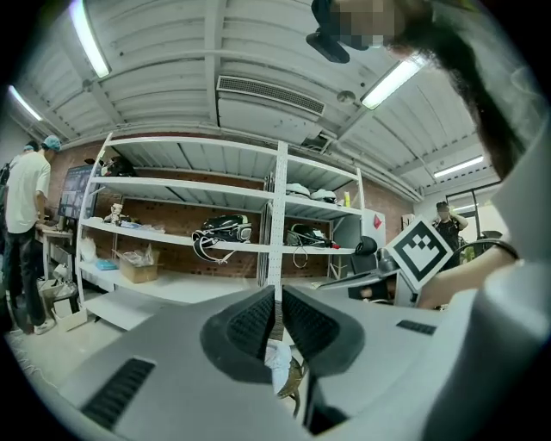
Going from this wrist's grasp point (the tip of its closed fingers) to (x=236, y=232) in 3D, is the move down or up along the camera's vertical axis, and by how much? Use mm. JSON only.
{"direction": "down", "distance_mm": 49}

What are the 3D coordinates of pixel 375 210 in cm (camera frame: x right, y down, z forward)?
(208.6, -19.3, 228.8)

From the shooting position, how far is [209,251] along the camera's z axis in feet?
4.731

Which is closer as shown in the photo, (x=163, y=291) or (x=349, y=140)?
(x=163, y=291)

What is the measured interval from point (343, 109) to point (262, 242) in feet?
7.168

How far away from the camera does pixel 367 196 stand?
7.451ft

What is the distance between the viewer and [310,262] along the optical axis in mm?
1771

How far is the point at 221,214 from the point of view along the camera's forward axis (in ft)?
4.978

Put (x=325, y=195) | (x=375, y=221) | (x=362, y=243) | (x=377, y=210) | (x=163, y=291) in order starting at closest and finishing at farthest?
(x=163, y=291) < (x=362, y=243) < (x=325, y=195) < (x=375, y=221) < (x=377, y=210)

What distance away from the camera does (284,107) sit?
129.7 centimetres

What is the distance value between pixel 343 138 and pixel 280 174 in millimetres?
1484

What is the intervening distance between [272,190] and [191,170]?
43.01 inches

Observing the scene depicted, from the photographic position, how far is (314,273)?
1765 millimetres

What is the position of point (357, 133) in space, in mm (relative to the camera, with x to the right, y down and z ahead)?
(1394, -1476, 1726)

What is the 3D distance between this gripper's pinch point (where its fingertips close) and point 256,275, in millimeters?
1517

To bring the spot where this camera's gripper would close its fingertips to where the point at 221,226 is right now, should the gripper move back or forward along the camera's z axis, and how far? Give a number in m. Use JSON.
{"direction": "forward", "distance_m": 0.821}

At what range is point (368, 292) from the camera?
136mm

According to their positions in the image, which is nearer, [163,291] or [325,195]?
[163,291]

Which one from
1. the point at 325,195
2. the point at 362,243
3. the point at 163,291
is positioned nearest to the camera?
the point at 163,291

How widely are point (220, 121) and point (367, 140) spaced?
2.440 m

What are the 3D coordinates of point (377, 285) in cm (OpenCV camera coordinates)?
(13.2, 8.5, 13.0)

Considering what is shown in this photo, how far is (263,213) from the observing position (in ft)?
5.275

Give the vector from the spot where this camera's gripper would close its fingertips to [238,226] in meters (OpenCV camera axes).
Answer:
(-0.308, -0.003, 0.900)

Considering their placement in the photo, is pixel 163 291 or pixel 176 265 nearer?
pixel 163 291

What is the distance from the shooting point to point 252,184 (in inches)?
65.71

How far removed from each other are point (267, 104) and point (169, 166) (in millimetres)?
1475

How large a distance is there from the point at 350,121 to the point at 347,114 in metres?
0.115
